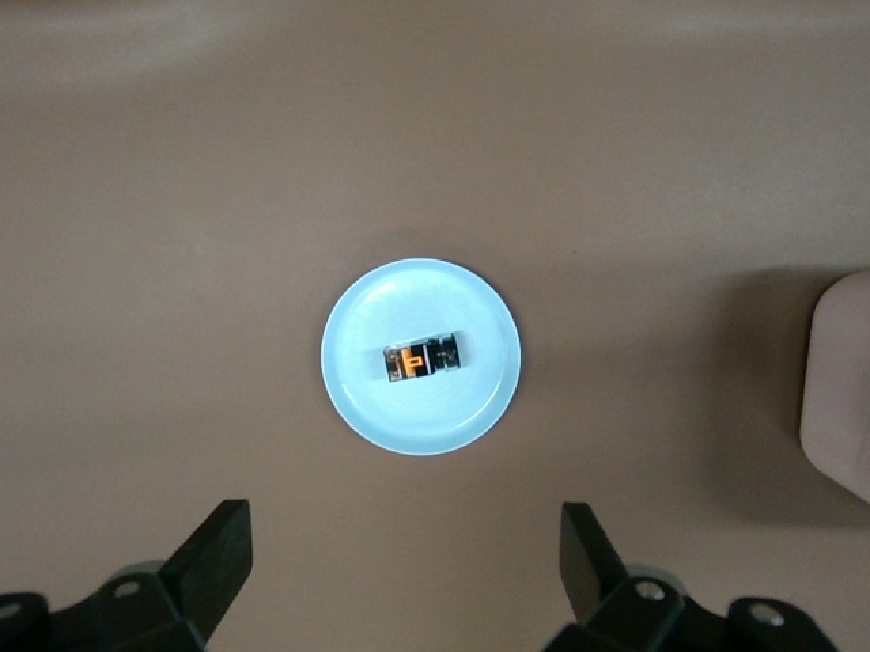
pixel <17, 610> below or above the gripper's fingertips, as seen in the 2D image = below
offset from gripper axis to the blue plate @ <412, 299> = left 1.5 cm, up 6.3 cm
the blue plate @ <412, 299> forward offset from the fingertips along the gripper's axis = 33.5 cm
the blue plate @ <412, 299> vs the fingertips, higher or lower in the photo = higher
